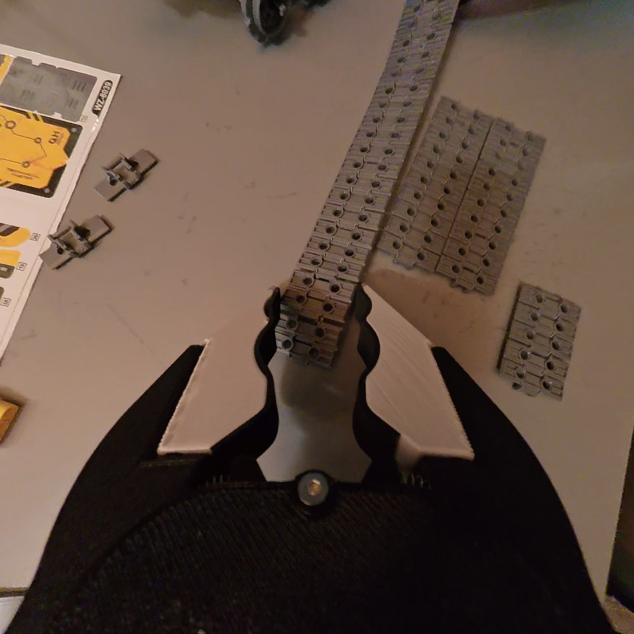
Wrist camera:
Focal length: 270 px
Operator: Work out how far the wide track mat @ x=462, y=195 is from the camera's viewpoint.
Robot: About 17.2 cm.
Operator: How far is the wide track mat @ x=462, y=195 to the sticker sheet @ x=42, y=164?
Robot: About 25.8 cm.
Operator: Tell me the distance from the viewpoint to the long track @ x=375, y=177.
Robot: About 16.9 cm.
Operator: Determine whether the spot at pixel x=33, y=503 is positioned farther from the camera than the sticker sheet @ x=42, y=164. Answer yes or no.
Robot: No.
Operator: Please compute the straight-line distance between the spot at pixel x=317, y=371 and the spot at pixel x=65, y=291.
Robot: About 14.8 cm.
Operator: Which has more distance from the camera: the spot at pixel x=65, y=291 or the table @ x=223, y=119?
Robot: The table @ x=223, y=119.
